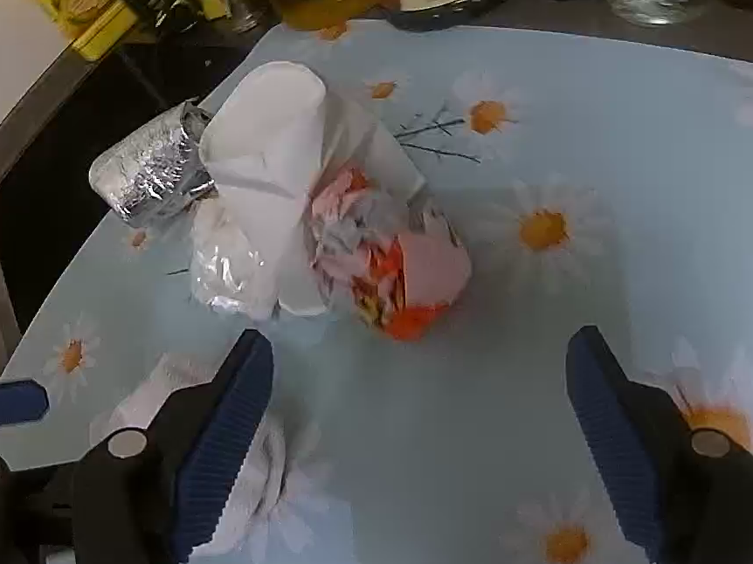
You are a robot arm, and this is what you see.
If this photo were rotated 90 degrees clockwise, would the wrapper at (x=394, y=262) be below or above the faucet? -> below
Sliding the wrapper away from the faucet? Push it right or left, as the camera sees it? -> right
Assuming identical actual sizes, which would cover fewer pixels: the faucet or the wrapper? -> the faucet
